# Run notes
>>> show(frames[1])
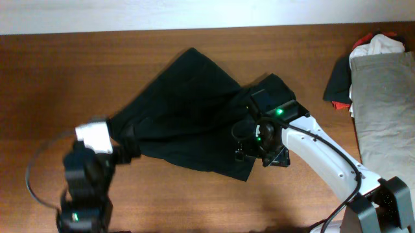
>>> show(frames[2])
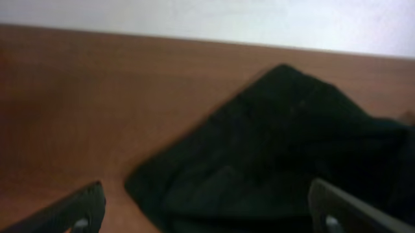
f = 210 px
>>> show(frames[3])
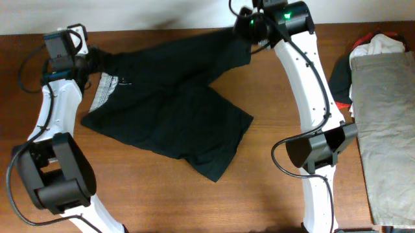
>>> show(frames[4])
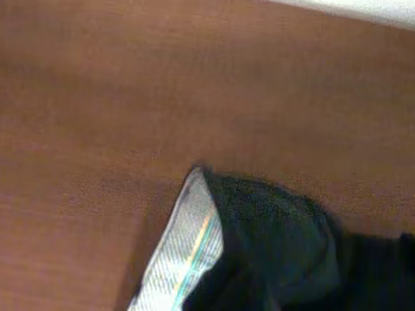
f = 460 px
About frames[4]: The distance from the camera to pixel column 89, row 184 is 269 mm.
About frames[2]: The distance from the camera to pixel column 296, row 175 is 339 mm.
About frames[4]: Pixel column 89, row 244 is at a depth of 257 mm.
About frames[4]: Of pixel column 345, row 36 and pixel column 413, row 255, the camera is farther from pixel column 345, row 36.
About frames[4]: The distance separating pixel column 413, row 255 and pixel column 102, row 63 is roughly 226 mm.
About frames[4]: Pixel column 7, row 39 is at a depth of 299 mm.
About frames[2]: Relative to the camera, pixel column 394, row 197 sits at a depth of 322 mm.
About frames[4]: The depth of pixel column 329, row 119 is 293 mm.
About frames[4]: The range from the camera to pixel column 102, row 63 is 297 mm.
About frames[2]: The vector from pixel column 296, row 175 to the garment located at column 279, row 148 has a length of 53 mm.
